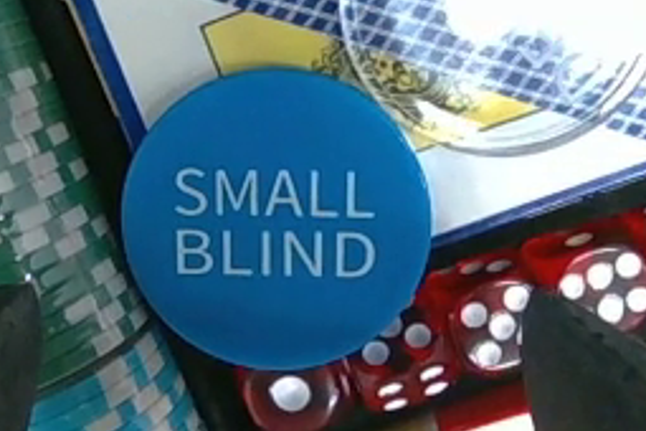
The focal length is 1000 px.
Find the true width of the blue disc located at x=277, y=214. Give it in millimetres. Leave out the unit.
49
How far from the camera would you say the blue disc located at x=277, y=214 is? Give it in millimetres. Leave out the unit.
158
